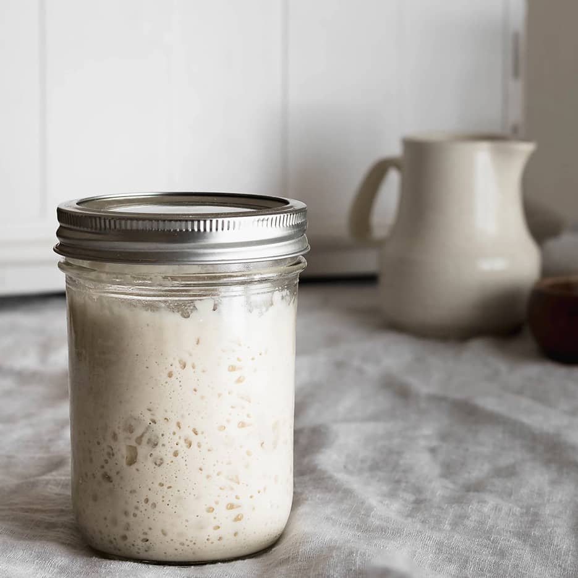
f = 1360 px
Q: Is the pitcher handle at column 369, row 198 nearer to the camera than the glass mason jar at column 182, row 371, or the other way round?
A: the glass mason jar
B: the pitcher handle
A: A
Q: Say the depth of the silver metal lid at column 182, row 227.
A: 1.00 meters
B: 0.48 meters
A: B
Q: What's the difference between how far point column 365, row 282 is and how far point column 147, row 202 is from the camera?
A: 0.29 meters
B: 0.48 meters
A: B
